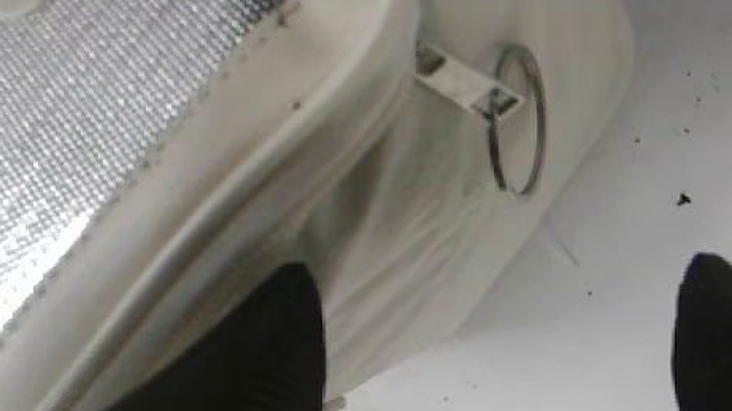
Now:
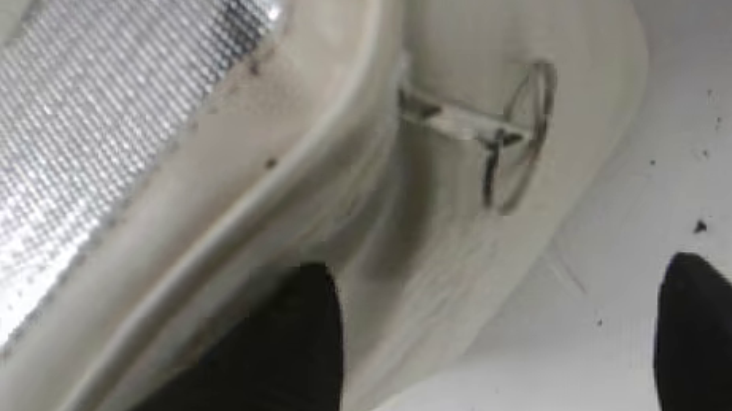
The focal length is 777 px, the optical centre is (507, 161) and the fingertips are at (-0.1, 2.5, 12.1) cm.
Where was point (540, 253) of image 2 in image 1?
[534, 227]
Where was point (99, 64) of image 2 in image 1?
[131, 23]
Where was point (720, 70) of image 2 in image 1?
[698, 55]
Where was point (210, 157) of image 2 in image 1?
[240, 102]
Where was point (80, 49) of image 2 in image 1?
[112, 11]
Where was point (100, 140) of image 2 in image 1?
[134, 92]
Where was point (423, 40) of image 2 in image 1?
[433, 0]
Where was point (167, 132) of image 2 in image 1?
[199, 81]
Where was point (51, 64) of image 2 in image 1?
[84, 24]
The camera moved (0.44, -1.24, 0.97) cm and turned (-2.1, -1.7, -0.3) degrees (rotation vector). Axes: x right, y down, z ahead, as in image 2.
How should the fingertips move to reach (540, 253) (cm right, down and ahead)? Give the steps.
Same point in image 1: (534, 227)
Lens distortion: small
Without the rotation = (534, 227) rotated by (2.1, 1.7, 0.3) degrees = (557, 199)
Parallax in y = 199 - 253 = -54 px
Pixels from centre = 199 - 161 = 38 px
Depth = (focal length * move down - pixels from centre * move ahead) / parallax = (777 * (-1.24) - 38 * 0.97) / (-54) = (-963.48 - 36.86) / (-54) = -1000.34 / (-54) = 18.5 cm
Right of the camera = (x - centre x) * depth / focal length = (540 - 507) * 18.5 / 777 = 0.8 cm
Down from the camera = (y - centre y) * depth / focal length = (253 - 161) * 18.5 / 777 = 2.2 cm
From the fingertips = (right, down, depth) - fingertips = (0.8, 2.2, 18.5) - (-0.1, 2.5, 12.1) = (0.9, -0.3, 6.4) cm
Between the fingers? no
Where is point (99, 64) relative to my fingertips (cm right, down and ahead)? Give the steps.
Same point in image 1: (131, 23)
Lens distortion: small
Without the rotation = (131, 23) rotated by (2.1, 1.7, 0.3) degrees = (157, -6)
Parallax in y = -6 - 64 = -70 px
Pixels from centre = -6 - 161 = -167 px
Depth = (focal length * move down - pixels from centre * move ahead) / parallax = (777 * (-1.24) - (-167) * 0.97) / (-70) = (-963.48 - (-161.99)) / (-70) = -801.49 / (-70) = 11.4 cm
Right of the camera = (x - centre x) * depth / focal length = (99 - 507) * 11.4 / 777 = -6.0 cm
Down from the camera = (y - centre y) * depth / focal length = (64 - 161) * 11.4 / 777 = -1.4 cm
From the fingertips = (right, down, depth) - fingertips = (-6.0, -1.4, 11.4) - (-0.1, 2.5, 12.1) = (-5.9, -3.9, -0.7) cm
Between the fingers? no
